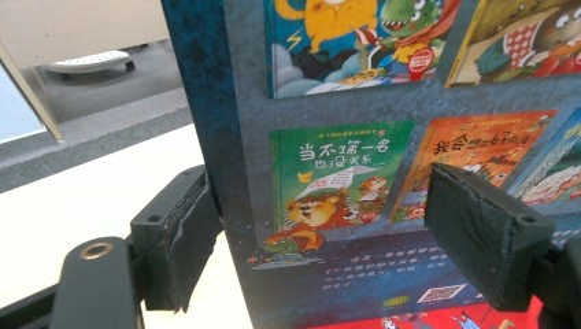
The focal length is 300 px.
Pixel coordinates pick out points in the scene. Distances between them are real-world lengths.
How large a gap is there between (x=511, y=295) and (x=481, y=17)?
63 mm

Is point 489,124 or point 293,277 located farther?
point 293,277

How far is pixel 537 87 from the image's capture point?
0.285 ft

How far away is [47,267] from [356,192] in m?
0.32

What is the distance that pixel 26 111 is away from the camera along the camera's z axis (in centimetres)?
114.2

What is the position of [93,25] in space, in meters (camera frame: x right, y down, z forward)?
(-0.759, -0.538, 1.141)

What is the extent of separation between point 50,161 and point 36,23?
0.51 m

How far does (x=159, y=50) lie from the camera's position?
6.221 ft

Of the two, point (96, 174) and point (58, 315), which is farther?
point (96, 174)

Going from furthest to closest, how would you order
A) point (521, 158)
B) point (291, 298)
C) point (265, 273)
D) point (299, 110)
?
point (291, 298) → point (265, 273) → point (521, 158) → point (299, 110)

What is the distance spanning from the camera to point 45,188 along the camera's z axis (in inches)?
13.45

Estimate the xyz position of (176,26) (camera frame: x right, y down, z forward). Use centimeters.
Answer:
(-2.1, -2.5, 5.4)

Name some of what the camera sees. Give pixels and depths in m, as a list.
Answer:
- cover (343, 170): 0.089 m

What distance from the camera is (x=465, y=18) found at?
0.06 meters

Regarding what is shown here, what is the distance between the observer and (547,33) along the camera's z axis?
8.1 centimetres

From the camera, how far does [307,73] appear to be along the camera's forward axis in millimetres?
66

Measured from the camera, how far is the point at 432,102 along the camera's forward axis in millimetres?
76

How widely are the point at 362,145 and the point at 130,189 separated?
336 millimetres
